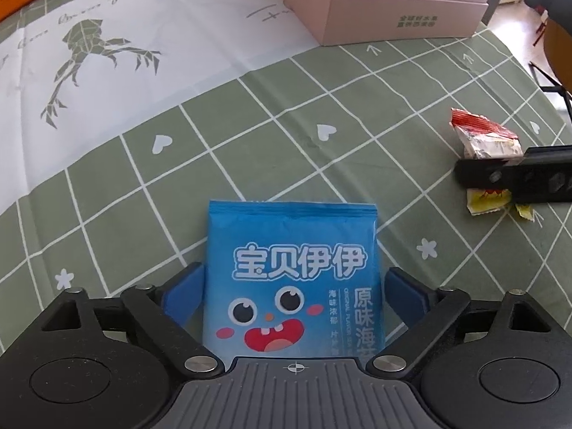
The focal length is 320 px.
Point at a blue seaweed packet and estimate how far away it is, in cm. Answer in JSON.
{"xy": [294, 282], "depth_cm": 13.7}
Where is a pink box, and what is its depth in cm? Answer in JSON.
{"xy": [342, 10], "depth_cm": 22.0}
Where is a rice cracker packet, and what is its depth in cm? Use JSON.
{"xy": [485, 138], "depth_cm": 18.5}
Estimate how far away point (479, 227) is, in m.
0.183
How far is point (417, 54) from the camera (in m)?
0.262
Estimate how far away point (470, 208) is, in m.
0.185
